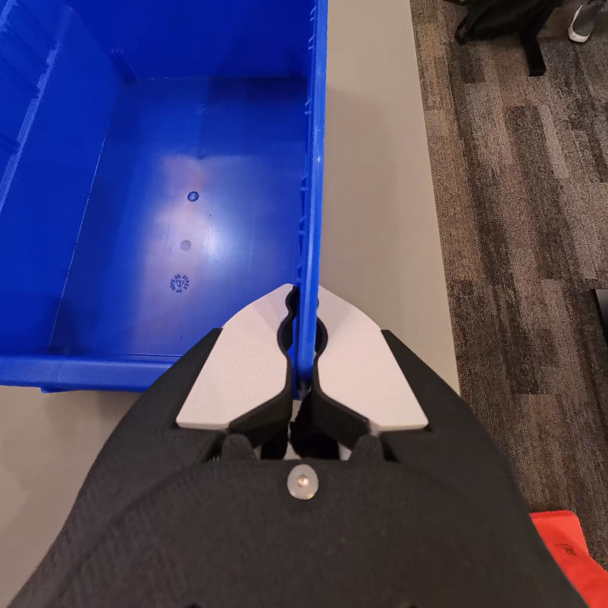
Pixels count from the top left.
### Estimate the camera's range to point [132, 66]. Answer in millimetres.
Approx. 237 mm.

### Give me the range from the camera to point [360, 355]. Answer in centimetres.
Approx. 8.4 cm.

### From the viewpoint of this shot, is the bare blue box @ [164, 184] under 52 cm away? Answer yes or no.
Yes.

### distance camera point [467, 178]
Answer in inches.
Approx. 51.2 in.

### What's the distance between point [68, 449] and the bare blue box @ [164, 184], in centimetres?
Approx. 21.0 cm.

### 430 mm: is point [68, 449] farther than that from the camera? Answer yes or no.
No.

